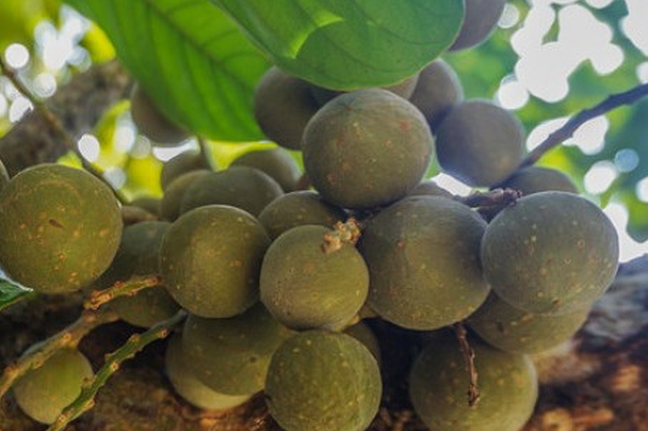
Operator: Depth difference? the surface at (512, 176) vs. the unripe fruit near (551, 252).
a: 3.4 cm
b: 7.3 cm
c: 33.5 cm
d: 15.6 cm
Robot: b
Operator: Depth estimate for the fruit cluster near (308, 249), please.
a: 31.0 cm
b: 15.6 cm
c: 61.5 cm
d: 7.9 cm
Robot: a
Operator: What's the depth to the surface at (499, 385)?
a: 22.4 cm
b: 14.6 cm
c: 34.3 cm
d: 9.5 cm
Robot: c
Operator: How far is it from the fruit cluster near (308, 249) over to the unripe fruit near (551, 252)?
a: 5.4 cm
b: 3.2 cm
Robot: a
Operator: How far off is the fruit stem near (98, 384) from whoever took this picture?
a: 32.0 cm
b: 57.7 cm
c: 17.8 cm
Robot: a
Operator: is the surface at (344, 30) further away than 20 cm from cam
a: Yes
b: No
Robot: a
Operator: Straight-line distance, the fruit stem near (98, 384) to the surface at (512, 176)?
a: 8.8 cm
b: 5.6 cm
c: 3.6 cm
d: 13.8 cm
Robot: d
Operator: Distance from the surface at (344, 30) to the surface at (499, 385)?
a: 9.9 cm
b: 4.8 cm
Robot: a
